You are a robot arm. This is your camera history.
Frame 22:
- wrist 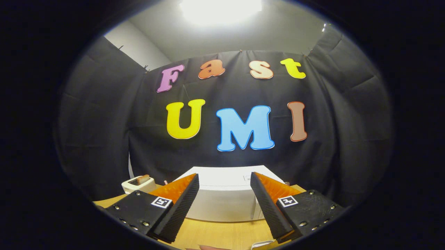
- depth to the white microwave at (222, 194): 33 cm
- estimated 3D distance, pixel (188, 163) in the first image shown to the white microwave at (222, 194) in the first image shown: 44 cm
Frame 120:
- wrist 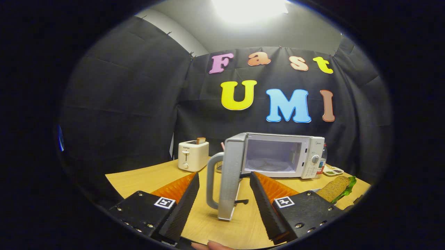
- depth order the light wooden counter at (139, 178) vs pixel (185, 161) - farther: pixel (185, 161)
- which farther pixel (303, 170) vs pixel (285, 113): pixel (285, 113)
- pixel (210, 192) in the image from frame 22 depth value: 34 cm
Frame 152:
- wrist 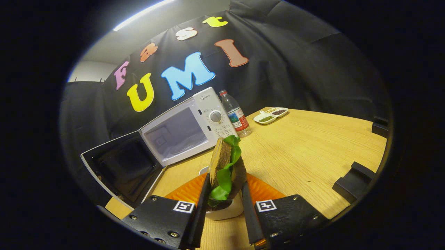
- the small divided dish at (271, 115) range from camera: 50 cm
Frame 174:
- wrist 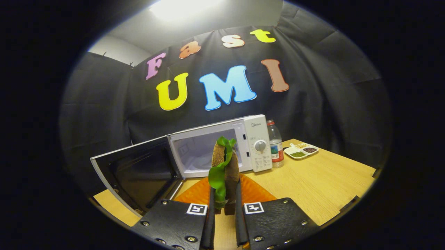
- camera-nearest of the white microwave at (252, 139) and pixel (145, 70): the white microwave at (252, 139)
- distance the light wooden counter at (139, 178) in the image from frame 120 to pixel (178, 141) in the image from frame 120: 70 cm
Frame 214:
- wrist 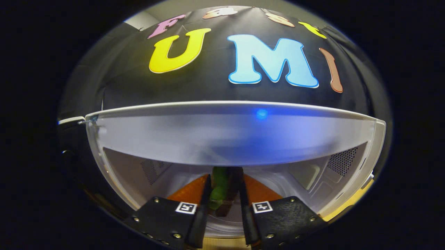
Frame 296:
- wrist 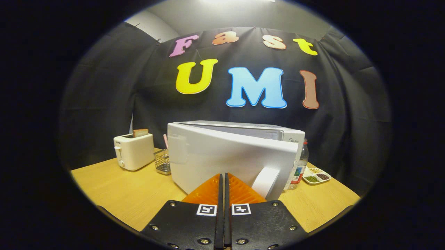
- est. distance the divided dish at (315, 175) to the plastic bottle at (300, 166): 19 cm
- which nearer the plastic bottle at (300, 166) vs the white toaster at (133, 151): the plastic bottle
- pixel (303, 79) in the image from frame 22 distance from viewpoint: 69 cm
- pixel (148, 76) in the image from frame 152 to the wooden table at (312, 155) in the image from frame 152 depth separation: 48 cm
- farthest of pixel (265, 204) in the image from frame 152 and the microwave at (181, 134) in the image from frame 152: the microwave at (181, 134) in the image from frame 152
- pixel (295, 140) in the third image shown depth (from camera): 26 cm
